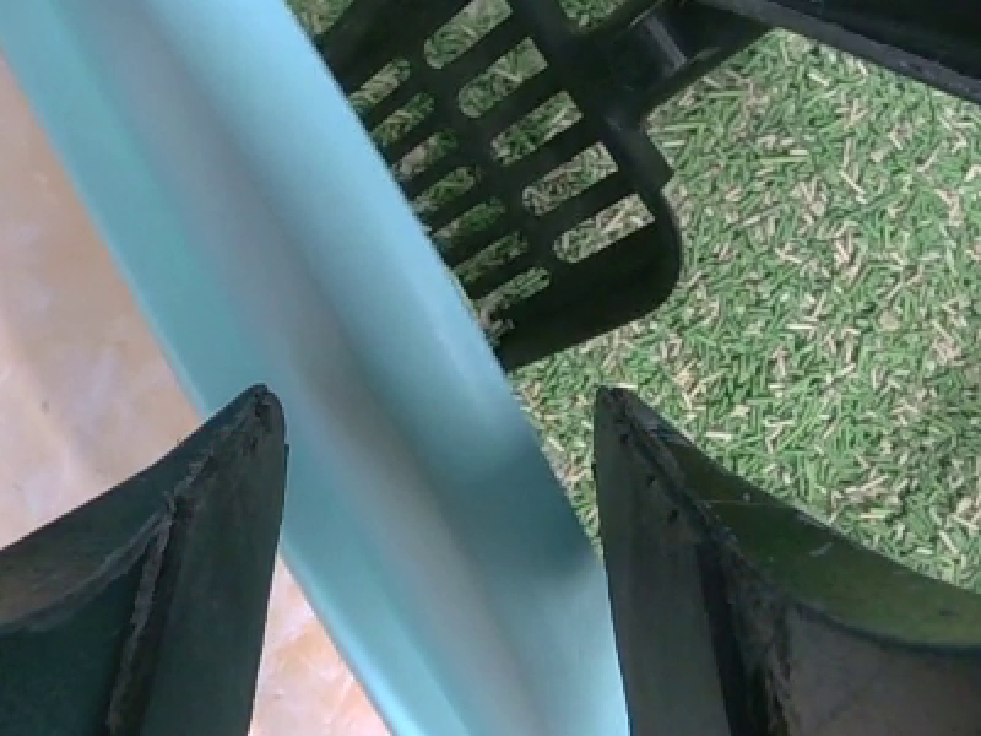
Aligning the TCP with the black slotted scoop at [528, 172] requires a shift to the right.
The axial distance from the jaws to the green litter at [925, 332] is 104 mm.
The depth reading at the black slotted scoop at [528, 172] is 241 mm.
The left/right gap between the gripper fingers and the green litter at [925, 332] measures 153 mm right.
